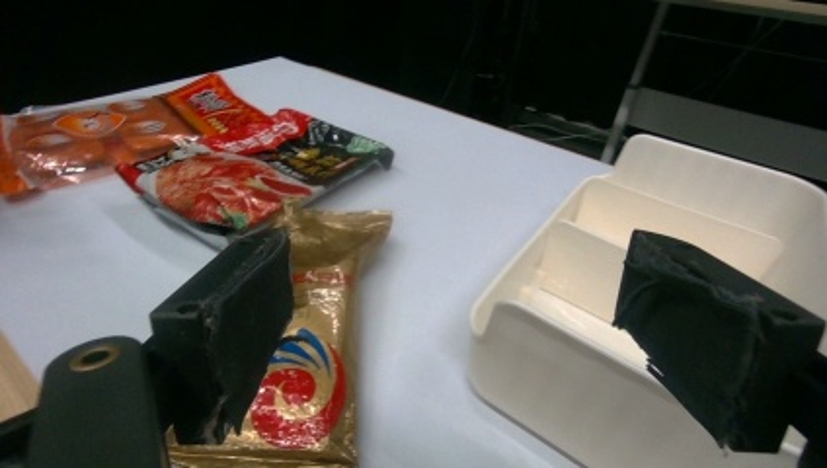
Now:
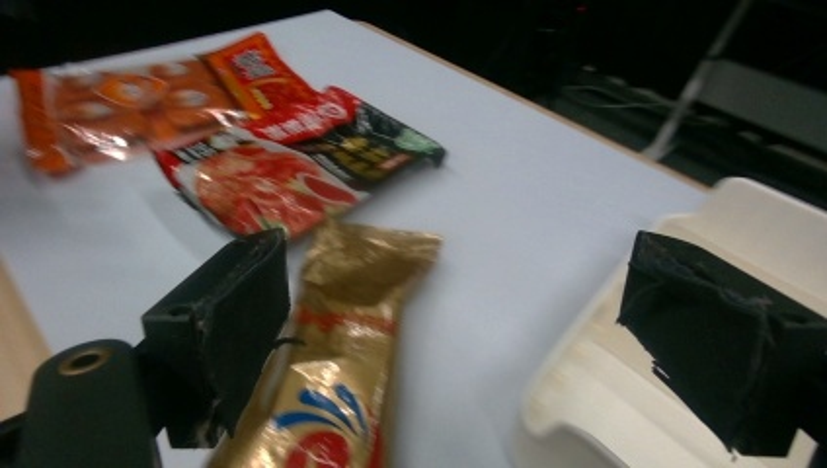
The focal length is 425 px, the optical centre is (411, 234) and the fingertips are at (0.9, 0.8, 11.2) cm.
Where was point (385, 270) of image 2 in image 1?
[341, 242]
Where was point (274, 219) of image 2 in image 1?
[234, 209]
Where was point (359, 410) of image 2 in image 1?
[323, 349]
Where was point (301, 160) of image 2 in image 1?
[257, 165]
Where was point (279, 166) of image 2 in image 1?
[237, 169]
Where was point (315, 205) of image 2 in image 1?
[272, 198]
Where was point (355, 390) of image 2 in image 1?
[318, 333]
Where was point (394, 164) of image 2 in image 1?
[346, 164]
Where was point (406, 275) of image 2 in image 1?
[361, 244]
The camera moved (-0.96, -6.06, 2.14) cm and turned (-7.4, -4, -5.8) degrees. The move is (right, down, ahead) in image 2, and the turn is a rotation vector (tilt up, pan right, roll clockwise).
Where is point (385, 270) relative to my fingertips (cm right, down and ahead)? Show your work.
Same point in image 1: (341, 242)
Lens distortion: small
With the camera's turn undone = (341, 242) rotated by (7.4, 4, 5.8) degrees = (373, 182)
Shift in y = 182 - 270 = -88 px
Pixels from centre = 182 - 234 = -52 px
Depth = (focal length · move down - pixels from centre · move ahead) / shift = (425 · (-6.06) - (-52) · 2.14) / (-88) = (-2575.5 - (-111.28)) / (-88) = -2464.22 / (-88) = 28.0 cm
Right of the camera = (x - centre x) · depth / focal length = (385 - 411) · 28.0 / 425 = -1.7 cm
Down from the camera = (y - centre y) · depth / focal length = (270 - 234) · 28.0 / 425 = 2.4 cm
From the fingertips = (right, down, depth) - fingertips = (-1.7, 2.4, 28.0) - (0.9, 0.8, 11.2) = (-2.6, 1.6, 16.8) cm
If I closed now, would that point be between the fingertips? no
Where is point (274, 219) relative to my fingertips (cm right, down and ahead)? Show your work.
Same point in image 1: (234, 209)
Lens distortion: small
With the camera's turn undone = (234, 209) rotated by (7.4, 4, 5.8) degrees = (271, 138)
Shift in y = 138 - 219 = -81 px
Pixels from centre = 138 - 234 = -96 px
Depth = (focal length · move down - pixels from centre · move ahead) / shift = (425 · (-6.06) - (-96) · 2.14) / (-81) = (-2575.5 - (-205.44)) / (-81) = -2370.06 / (-81) = 29.3 cm
Right of the camera = (x - centre x) · depth / focal length = (274 - 411) · 29.3 / 425 = -9.4 cm
Down from the camera = (y - centre y) · depth / focal length = (219 - 234) · 29.3 / 425 = -1.0 cm
From the fingertips = (right, down, depth) - fingertips = (-9.4, -1.0, 29.3) - (0.9, 0.8, 11.2) = (-10.3, -1.8, 18.1) cm
If I closed now, would that point be between the fingertips? no
